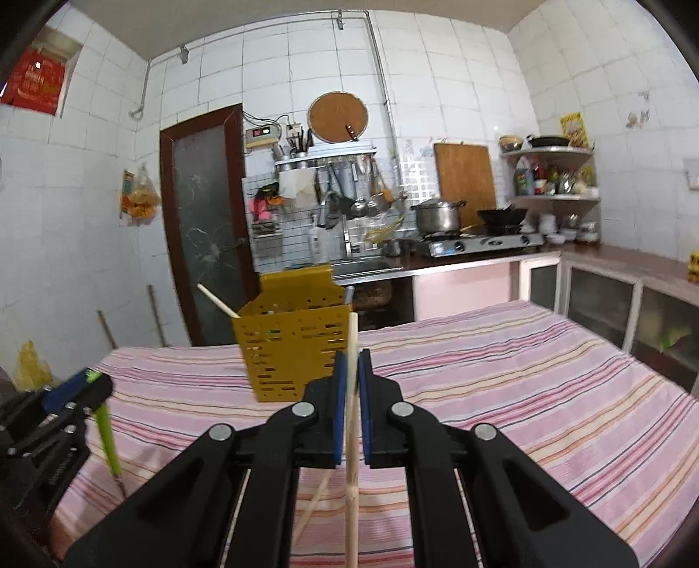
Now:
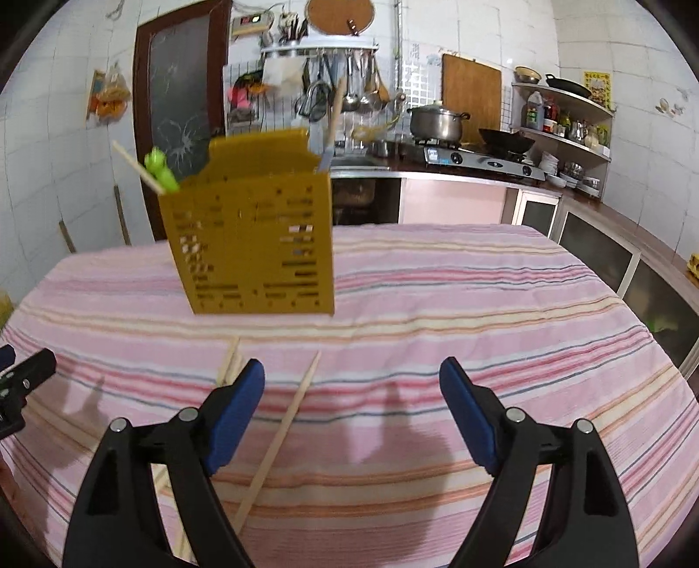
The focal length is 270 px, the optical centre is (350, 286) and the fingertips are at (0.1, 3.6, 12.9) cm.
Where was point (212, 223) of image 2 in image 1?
[273, 339]
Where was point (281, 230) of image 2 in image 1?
[322, 343]
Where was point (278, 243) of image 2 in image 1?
[320, 352]
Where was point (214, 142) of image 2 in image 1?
[265, 276]
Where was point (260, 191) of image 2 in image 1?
[306, 318]
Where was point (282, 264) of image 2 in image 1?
[324, 366]
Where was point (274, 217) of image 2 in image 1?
[316, 335]
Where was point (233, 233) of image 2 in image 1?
[288, 346]
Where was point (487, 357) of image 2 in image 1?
[472, 411]
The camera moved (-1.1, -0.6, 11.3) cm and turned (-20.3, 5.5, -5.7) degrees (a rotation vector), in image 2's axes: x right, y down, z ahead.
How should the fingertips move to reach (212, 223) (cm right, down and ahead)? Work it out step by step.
Match in image 1: (273, 339)
Lens distortion: too large to triangulate
Depth by eye: about 19.9 cm
Right of the camera: about -11.5 cm
Down from the camera: about -5.3 cm
Offset = (right, down, depth) - fingertips = (-11.5, -5.3, 19.9) - (0.1, 3.6, 12.9) = (-11.6, -8.9, 7.0) cm
Between the fingers? no
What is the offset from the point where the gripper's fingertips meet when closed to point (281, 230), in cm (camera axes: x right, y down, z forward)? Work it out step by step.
Match in image 1: (322, 343)
Lens distortion: too large to triangulate
Depth by eye: about 20.8 cm
Right of the camera: about -5.5 cm
Down from the camera: about -4.5 cm
Offset = (right, down, depth) - fingertips = (-5.5, -4.5, 20.8) - (0.1, 3.6, 12.9) = (-5.6, -8.1, 7.9) cm
Between the fingers? no
